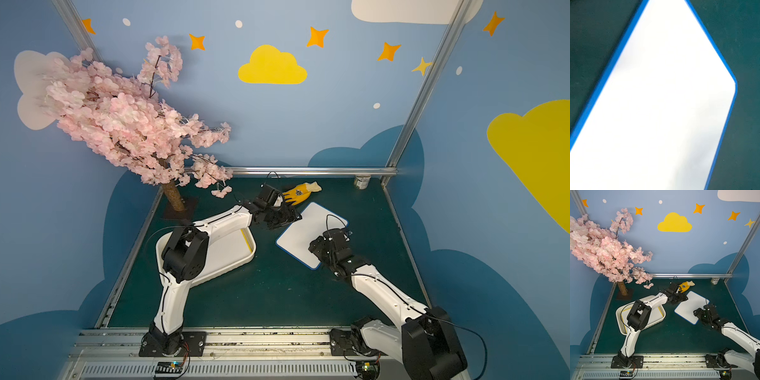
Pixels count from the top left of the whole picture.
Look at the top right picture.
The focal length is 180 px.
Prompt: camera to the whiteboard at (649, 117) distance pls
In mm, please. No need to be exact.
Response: That's 191 mm.

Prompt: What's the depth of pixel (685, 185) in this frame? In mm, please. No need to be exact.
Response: It's roughly 235 mm from the lens.

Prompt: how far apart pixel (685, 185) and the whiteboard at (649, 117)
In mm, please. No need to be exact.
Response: roughly 106 mm

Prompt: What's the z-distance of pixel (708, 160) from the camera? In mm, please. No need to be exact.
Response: Maybe 268 mm.

